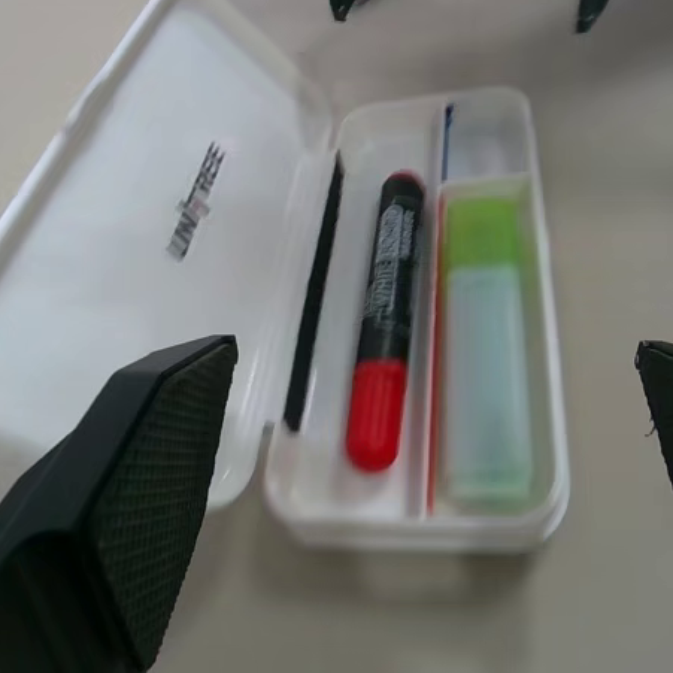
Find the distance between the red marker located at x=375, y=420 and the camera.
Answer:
Around 18.6 centimetres.
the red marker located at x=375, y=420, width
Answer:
I'd estimate 1.7 centimetres.
